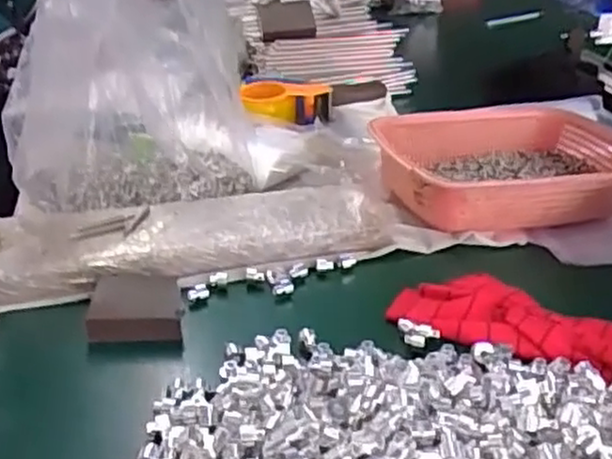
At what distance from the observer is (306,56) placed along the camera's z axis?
3.995ft

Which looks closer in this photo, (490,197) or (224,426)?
(224,426)

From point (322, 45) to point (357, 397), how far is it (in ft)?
2.708

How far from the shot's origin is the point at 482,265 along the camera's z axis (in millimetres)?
772

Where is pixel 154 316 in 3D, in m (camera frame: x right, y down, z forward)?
(-0.128, 0.073, 0.616)

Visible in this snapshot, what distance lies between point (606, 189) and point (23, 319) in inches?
24.11

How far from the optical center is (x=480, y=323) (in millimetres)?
650

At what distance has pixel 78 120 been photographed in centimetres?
93.5

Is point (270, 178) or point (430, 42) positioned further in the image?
point (430, 42)

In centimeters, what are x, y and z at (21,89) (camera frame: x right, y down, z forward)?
(-35.2, -17.3, 89.4)

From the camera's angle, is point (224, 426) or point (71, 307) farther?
point (71, 307)

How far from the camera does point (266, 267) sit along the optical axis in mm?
710

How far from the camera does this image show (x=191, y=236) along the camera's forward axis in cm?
70.6

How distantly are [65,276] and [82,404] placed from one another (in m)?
0.138

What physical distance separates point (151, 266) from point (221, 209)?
109mm

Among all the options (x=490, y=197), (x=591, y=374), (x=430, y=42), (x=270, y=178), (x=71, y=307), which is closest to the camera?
(x=591, y=374)

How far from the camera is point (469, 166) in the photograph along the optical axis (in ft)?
3.032

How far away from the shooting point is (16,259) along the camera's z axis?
0.658 metres

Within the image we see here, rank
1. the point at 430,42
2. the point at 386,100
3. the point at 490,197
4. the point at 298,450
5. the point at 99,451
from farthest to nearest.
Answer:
1. the point at 430,42
2. the point at 386,100
3. the point at 490,197
4. the point at 99,451
5. the point at 298,450

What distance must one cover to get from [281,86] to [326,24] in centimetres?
25.2

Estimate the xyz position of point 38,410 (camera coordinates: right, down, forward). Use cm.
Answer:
(-20.6, 13.9, 55.6)

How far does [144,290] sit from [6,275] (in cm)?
12.3

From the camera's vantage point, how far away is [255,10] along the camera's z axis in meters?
1.240
